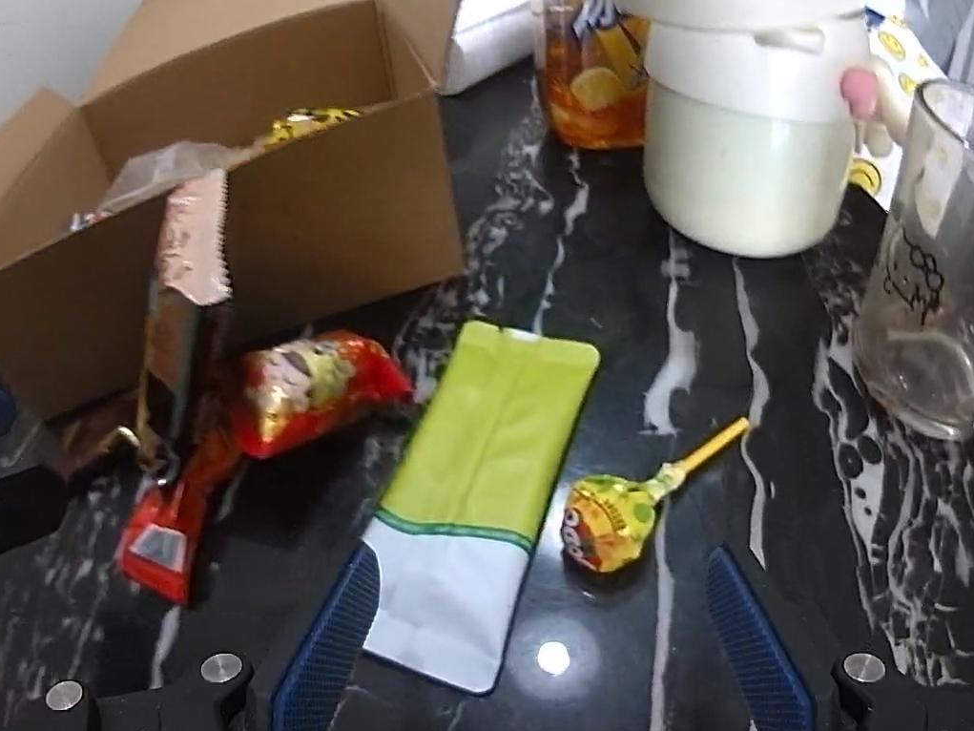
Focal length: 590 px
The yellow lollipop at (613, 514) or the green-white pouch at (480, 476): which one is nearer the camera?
yellow lollipop
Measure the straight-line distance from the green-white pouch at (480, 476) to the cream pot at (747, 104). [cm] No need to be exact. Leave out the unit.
16
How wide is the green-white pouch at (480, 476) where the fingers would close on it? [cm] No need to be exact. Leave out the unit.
5
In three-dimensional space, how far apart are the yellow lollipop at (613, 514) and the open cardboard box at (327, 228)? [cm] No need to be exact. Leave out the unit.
15
